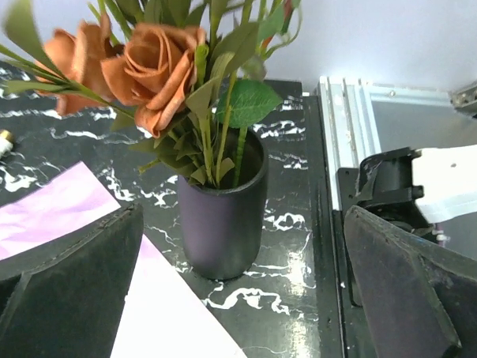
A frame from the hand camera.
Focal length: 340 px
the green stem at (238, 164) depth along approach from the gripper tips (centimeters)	9.6
